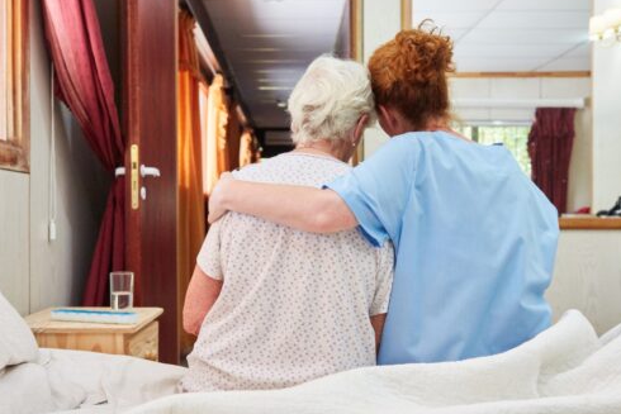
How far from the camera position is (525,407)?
0.96 metres

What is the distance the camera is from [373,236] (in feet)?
4.16

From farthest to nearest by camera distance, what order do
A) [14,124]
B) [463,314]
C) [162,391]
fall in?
[14,124] > [162,391] > [463,314]

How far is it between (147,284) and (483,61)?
13.1 ft

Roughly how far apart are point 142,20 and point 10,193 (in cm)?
92

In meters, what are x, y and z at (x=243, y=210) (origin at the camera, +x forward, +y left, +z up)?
(1.29, 0.12, -0.01)

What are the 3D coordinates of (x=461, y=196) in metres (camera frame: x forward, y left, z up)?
(1.33, -0.29, 0.02)

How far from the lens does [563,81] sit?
541cm

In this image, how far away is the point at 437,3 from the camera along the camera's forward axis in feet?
15.8

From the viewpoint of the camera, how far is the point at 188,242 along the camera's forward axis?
4980 millimetres

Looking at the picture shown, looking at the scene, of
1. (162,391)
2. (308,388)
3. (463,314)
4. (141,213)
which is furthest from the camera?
(141,213)

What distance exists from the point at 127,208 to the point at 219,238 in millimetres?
1369

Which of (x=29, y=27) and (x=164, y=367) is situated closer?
(x=164, y=367)

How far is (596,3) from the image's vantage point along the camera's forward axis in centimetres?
436

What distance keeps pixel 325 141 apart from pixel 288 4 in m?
4.25

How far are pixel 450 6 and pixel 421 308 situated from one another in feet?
13.2

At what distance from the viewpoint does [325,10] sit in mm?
5612

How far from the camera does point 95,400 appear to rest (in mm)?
1486

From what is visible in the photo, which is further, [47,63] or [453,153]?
[47,63]

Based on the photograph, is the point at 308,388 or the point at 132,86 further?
the point at 132,86

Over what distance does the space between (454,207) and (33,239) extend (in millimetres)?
1592

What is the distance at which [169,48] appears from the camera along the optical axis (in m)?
3.32

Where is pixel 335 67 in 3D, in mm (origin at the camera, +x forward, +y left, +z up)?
(1443, -51, 288)
